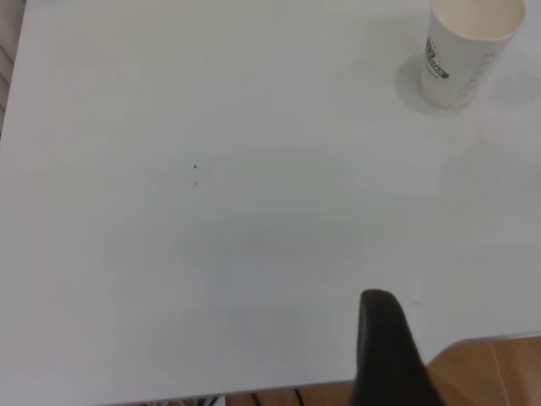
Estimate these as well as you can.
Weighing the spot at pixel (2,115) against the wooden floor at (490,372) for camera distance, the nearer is the spot at pixel (2,115).
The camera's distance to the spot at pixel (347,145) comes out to 55.2cm.
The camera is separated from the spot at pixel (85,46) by 62.8cm.
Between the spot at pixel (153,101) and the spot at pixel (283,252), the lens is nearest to the spot at pixel (283,252).
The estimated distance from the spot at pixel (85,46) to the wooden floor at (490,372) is 109.3cm.
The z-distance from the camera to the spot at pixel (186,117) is 57.6cm.
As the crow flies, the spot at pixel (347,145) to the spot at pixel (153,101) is 22.5cm.
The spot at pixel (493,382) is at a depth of 120.2cm.
